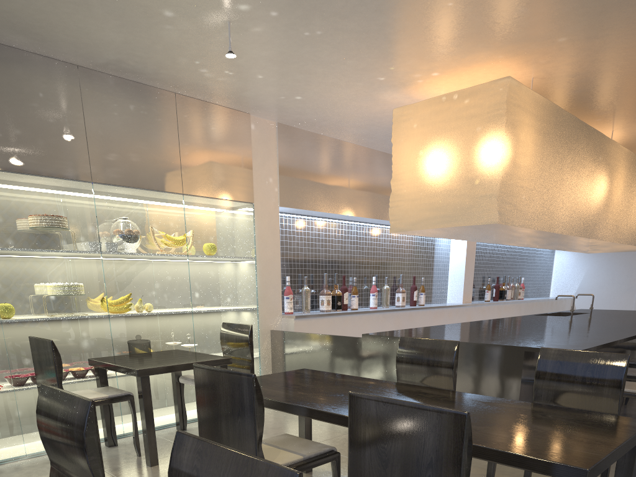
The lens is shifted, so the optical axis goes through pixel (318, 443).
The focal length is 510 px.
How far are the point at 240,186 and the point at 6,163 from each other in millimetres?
877

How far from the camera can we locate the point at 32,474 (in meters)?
1.60

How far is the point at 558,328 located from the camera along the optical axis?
7.28 ft

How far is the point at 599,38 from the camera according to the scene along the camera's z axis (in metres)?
1.46

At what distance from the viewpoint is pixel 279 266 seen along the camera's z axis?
237 cm

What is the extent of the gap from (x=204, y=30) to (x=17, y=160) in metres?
0.68

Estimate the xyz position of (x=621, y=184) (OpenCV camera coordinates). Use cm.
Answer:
(146, -125, 246)

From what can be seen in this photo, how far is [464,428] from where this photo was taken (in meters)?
0.63

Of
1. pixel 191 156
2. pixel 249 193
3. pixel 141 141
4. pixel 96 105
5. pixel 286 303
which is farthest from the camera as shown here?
pixel 286 303

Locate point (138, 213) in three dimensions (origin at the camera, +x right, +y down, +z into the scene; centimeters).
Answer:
(-65, -83, 184)

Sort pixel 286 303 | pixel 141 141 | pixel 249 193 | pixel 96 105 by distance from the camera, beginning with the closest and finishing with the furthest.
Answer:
pixel 96 105 → pixel 141 141 → pixel 249 193 → pixel 286 303

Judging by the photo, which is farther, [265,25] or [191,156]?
[191,156]

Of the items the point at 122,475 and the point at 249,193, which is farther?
the point at 249,193

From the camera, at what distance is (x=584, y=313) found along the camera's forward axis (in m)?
3.29

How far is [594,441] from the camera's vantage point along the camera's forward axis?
816 millimetres

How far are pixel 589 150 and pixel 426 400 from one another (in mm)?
1737

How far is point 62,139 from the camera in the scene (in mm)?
1624

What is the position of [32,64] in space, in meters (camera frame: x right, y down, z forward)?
(-0.85, -1.13, 1.53)

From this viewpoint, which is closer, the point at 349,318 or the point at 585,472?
the point at 585,472

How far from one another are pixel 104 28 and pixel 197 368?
43.1 inches

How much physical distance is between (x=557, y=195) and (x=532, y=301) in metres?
2.41

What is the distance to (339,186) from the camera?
99.5 inches

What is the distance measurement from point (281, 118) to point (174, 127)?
1.65ft
